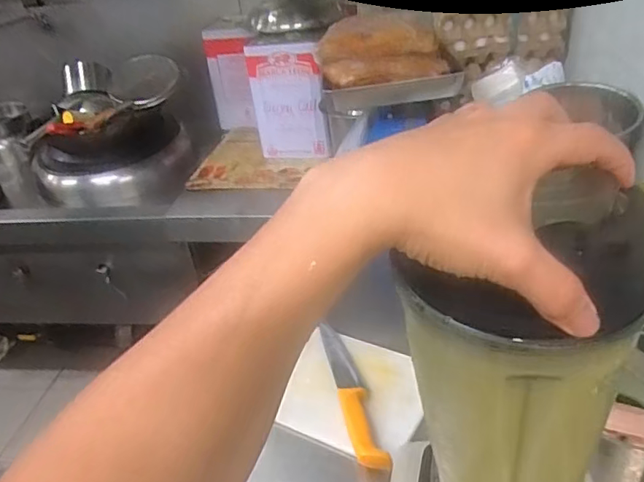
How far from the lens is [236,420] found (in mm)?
231

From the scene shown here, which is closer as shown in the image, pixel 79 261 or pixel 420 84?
pixel 420 84

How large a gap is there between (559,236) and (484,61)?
113.9 cm

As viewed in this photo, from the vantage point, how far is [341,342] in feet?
2.972

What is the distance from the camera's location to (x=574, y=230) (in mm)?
261

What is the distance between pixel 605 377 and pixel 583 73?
1.114m

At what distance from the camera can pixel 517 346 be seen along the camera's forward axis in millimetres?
274

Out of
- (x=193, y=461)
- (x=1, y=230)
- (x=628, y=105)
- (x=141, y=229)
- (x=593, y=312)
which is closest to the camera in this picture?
(x=193, y=461)

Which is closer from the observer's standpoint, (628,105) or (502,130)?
(502,130)

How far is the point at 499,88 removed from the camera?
115.4 cm

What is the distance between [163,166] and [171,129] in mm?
162

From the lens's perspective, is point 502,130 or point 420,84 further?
point 420,84

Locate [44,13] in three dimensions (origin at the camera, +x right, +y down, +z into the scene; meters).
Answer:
(-1.078, -0.885, 2.138)

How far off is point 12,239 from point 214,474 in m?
1.669

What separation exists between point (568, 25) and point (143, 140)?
1.340 meters

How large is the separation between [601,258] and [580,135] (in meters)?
0.060

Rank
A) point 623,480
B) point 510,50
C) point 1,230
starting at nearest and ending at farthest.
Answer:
point 623,480
point 510,50
point 1,230

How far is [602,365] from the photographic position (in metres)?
0.284

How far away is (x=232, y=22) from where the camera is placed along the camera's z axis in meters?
2.011

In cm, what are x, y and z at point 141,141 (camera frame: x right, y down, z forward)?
(-61.0, -33.8, 185.7)

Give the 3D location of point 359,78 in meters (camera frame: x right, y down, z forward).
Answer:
(0.075, -0.325, 1.085)

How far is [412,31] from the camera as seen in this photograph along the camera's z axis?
1129 millimetres

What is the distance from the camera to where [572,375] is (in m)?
0.289
